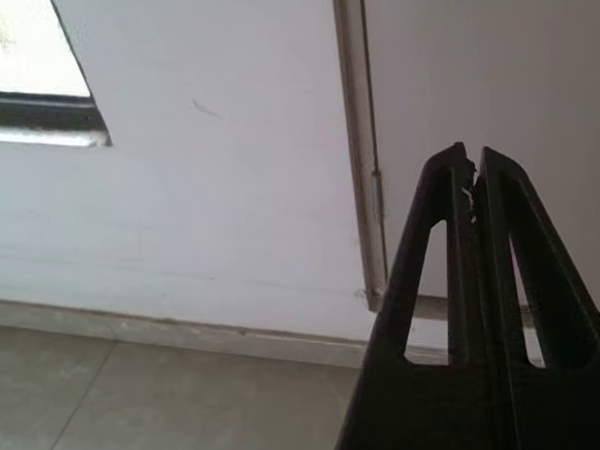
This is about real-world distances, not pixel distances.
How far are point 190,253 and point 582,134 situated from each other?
715 millimetres

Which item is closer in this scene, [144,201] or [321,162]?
[321,162]

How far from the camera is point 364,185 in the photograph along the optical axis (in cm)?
105.6

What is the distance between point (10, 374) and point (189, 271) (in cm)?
46.3

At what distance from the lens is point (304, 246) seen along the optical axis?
1.150m

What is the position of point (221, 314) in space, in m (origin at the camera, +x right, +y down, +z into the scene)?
(-0.148, 0.173, 1.343)

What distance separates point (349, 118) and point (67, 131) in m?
0.484

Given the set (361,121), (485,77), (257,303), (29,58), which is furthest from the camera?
(257,303)

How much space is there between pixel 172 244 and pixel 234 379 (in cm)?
31.8

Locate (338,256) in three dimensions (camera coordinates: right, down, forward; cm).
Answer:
(6.9, 5.4, 114.7)

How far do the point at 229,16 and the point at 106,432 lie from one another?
32.82 inches

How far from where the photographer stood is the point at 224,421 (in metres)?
1.301

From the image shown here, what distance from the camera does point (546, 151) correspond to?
36.24 inches

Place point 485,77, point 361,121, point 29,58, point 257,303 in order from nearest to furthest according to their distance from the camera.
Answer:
point 485,77
point 361,121
point 29,58
point 257,303

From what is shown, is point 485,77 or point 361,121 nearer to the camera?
point 485,77

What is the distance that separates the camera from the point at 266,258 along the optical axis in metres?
1.195

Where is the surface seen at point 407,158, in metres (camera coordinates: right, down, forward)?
(0.167, -0.103, 1.002)

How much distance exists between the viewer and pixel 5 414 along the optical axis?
4.537 feet

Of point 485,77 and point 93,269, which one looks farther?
point 93,269

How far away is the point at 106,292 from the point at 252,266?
34.4 cm

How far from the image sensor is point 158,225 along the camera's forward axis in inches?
47.64

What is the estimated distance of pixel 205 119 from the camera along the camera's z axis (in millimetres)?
1020

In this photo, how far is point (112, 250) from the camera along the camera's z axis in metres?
1.294
